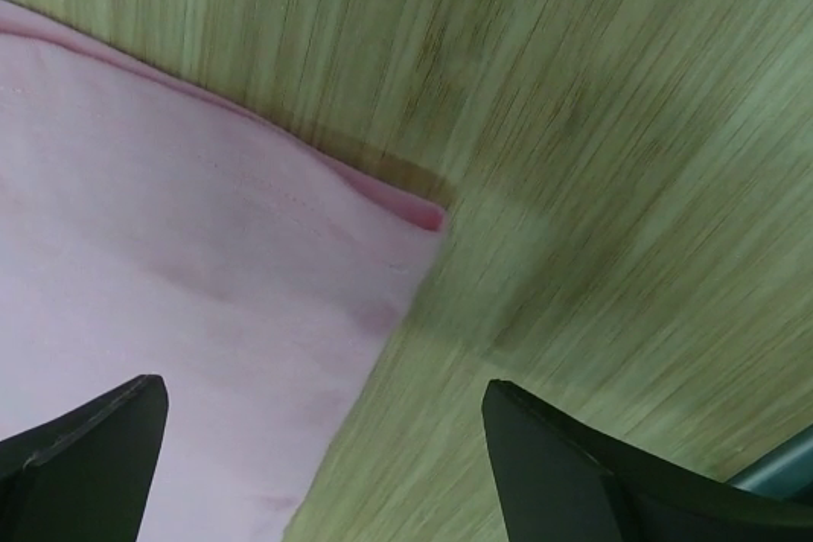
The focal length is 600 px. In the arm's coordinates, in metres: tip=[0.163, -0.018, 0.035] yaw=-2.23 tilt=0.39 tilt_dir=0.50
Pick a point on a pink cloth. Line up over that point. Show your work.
Pink cloth: pixel (70, 253)
Where the gripper would land: (352, 323)
Gap right in the picture ≈ -0.093 m
Gap up in the picture ≈ 0.003 m
Picture right, in the arm's axes = (cos(yaw), sin(yaw)) = (cos(-2.23), sin(-2.23)) = (-0.612, -0.790)
Picture up, in the arm's axes = (-sin(yaw), cos(yaw)) = (0.790, -0.612)
Move = gap right * picture right + gap up * picture up = -0.093 * (-0.612, -0.790) + 0.003 * (0.790, -0.612) = (0.059, 0.072) m
New position = tip + move = (0.163, -0.018) + (0.059, 0.072) = (0.222, 0.054) m
Distance to move = sqrt(0.059^2 + 0.072^2) = 0.093 m
Lined up already (within 0.02 m)? 0.093 >= 0.02, so no
